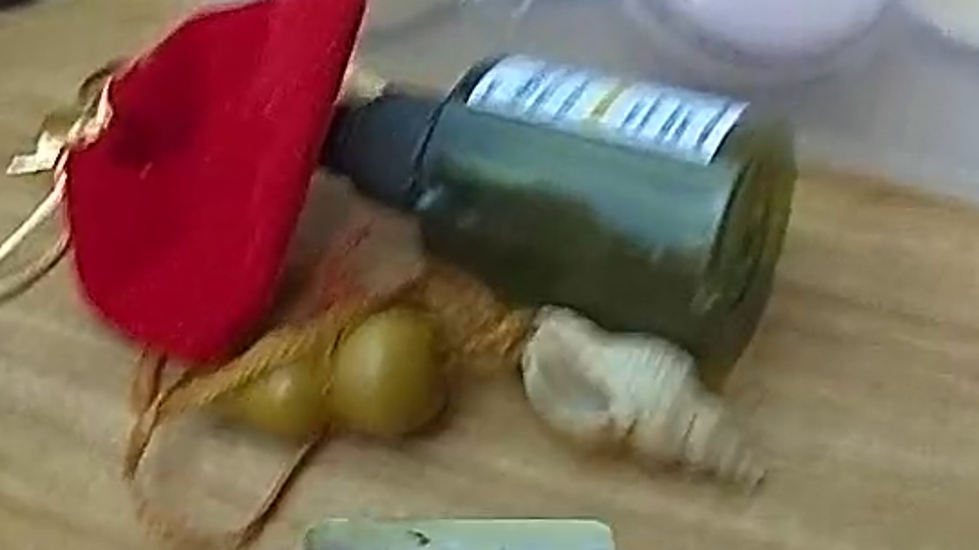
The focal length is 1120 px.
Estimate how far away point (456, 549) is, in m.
0.112
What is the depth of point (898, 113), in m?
0.195
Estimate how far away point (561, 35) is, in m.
0.224
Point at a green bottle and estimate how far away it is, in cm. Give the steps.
Position in the image: (610, 201)
Edge pixels: (516, 302), (605, 76)
Apparent span = sqrt((605 - 516)^2 + (302 - 76)^2) = 243 px
True span: about 3.8 cm
Depth = focal length * true span / apparent span = 1120 * 3.8 / 243 = 17.5 cm
